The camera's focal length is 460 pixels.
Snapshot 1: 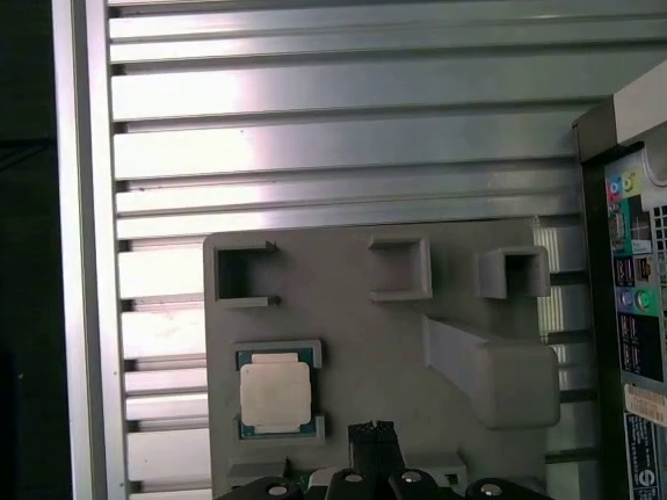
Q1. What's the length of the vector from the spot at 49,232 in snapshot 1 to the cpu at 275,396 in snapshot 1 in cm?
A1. approx. 111.1 cm

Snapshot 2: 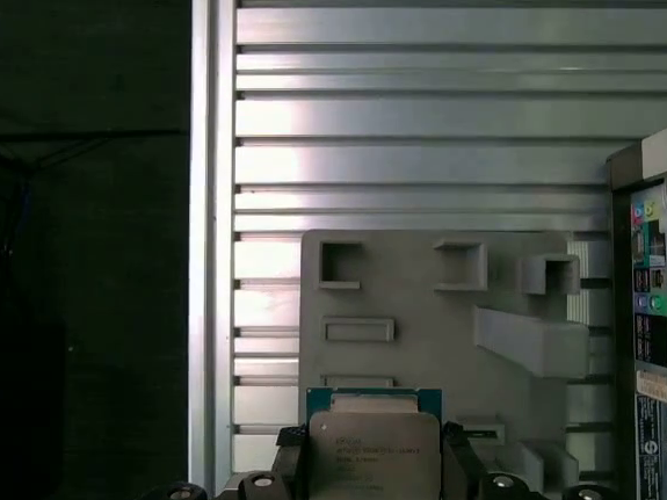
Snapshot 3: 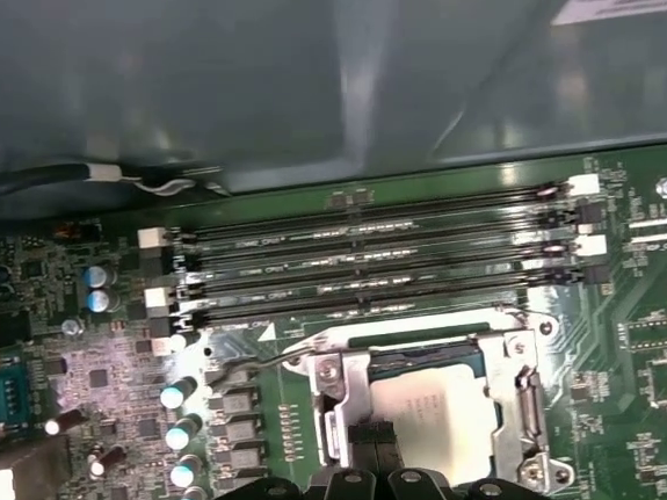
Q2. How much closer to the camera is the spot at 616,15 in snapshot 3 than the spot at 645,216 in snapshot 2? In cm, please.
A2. 27.2 cm

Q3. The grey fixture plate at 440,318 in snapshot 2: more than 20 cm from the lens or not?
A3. yes

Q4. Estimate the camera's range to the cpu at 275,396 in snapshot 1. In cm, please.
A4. approx. 28.1 cm

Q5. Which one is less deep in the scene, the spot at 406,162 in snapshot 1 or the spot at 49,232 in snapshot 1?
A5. the spot at 406,162 in snapshot 1

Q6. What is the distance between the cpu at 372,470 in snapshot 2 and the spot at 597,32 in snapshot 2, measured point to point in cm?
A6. approx. 41.1 cm

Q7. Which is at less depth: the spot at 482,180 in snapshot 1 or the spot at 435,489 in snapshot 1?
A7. the spot at 435,489 in snapshot 1

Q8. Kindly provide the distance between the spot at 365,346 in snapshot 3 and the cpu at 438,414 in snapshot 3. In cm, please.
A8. approx. 3.6 cm

